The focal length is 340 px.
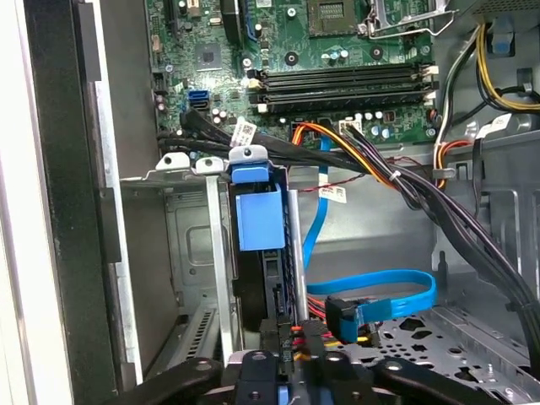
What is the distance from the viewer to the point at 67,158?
133 mm

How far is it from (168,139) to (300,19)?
157 mm

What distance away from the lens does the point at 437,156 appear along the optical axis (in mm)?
284

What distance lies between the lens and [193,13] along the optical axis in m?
0.28

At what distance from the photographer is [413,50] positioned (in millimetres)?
293

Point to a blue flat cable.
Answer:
(380, 283)

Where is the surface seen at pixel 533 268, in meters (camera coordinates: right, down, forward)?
(0.163, 0.038, 0.203)

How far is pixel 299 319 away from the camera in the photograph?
0.17 m

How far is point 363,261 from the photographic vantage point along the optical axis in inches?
12.49

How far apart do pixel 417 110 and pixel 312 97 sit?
0.315ft

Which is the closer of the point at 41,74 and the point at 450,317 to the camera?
the point at 41,74

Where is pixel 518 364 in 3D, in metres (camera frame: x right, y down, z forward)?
(0.142, 0.089, 0.188)

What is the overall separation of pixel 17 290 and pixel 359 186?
335 millimetres

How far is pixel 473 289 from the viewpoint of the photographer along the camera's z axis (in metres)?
0.27

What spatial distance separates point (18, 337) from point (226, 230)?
28.6 cm

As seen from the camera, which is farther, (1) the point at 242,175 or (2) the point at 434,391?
(1) the point at 242,175

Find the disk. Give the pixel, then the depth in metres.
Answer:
(258, 215), 0.154 metres

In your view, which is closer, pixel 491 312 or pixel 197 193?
pixel 491 312

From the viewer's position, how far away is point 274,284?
0.16 meters
